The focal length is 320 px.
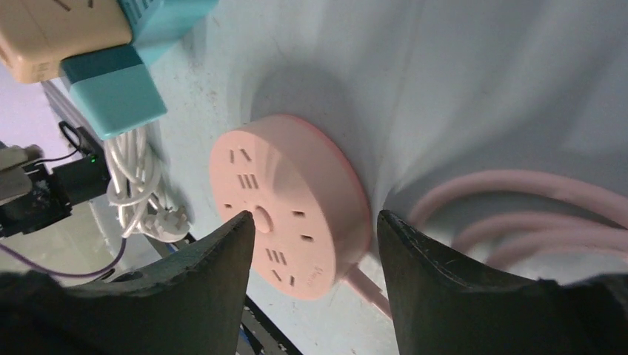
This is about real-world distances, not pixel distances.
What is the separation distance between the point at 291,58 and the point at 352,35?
1.47 inches

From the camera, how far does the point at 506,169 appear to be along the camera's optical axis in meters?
0.10

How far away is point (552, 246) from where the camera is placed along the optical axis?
104 mm

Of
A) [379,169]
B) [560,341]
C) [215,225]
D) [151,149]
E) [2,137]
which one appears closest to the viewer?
[560,341]

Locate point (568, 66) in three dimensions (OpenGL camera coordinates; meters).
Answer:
(0.067, 0.030, -0.084)

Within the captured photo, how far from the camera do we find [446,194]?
0.403 ft

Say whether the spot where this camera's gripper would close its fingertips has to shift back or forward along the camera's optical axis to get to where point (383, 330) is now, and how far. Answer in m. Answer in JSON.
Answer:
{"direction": "forward", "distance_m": 0.036}

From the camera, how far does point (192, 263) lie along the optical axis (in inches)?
3.39

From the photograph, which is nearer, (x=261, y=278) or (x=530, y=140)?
(x=530, y=140)

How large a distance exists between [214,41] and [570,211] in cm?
18.9

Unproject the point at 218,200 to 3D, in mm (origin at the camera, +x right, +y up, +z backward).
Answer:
(-61, -14, -199)

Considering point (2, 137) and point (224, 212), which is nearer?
point (224, 212)

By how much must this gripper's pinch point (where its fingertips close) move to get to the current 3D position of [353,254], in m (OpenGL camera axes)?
(0.019, -0.019, -0.005)

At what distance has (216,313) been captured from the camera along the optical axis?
0.314 feet

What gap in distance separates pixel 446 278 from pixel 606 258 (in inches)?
2.50

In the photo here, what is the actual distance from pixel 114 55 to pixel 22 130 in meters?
0.68

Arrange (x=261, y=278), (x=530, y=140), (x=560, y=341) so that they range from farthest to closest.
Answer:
(x=261, y=278), (x=530, y=140), (x=560, y=341)

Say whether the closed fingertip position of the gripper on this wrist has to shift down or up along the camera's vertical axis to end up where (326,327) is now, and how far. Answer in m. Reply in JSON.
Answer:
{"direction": "down", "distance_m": 0.091}

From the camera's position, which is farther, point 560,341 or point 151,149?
point 151,149

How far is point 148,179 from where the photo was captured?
323 millimetres

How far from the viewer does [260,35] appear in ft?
0.52

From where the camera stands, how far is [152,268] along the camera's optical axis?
0.272 ft

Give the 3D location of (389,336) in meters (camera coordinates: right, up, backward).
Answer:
(0.042, -0.092, -0.185)

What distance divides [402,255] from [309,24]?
10.2cm

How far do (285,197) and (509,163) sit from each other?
91 millimetres

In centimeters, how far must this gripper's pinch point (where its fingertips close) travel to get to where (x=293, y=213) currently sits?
1.0

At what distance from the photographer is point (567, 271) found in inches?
4.11
